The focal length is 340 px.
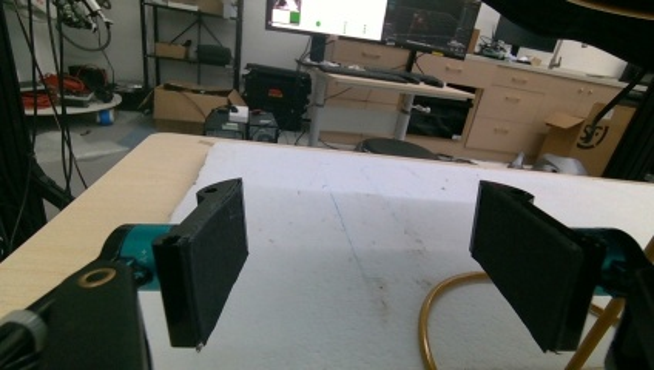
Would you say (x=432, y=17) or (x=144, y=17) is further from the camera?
(x=144, y=17)

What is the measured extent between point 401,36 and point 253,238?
1.943m

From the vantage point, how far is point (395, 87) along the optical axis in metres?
1.559

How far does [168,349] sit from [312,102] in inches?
76.94

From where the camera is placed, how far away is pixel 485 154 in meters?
3.055

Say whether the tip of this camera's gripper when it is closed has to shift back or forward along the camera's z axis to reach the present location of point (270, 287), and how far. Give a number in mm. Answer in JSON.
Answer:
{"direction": "forward", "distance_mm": 97}

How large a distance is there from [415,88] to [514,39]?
74.37 inches

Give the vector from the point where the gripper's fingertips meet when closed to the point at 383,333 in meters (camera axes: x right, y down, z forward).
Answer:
(0.022, 0.077, 0.076)

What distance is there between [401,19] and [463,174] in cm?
168.8

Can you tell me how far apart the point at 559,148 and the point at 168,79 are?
3.523 m

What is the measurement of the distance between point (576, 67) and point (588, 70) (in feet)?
0.436

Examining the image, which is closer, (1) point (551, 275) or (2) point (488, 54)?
(1) point (551, 275)

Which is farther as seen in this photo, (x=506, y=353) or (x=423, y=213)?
(x=423, y=213)

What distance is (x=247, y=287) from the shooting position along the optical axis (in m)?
0.207

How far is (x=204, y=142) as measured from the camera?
48.3cm

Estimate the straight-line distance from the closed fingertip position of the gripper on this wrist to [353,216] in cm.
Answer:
20.1

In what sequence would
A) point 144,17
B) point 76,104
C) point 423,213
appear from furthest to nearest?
point 144,17 → point 76,104 → point 423,213

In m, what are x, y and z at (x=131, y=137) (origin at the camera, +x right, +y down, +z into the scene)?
(-1.332, -0.322, 2.269)

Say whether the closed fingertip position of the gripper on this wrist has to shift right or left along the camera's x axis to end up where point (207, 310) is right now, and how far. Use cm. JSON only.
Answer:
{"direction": "left", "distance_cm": 3.6}

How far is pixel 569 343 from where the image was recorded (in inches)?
2.89

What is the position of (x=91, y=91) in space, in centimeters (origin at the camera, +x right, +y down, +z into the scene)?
(-173.8, -69.0, 245.1)

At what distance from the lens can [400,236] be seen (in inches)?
11.50

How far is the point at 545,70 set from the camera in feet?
9.126

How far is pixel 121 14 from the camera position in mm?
2740

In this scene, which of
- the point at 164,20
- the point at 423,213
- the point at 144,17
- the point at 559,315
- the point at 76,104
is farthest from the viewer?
the point at 164,20

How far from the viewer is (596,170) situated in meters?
2.873

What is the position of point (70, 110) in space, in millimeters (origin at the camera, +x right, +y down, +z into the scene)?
(-1696, -495, 2190)
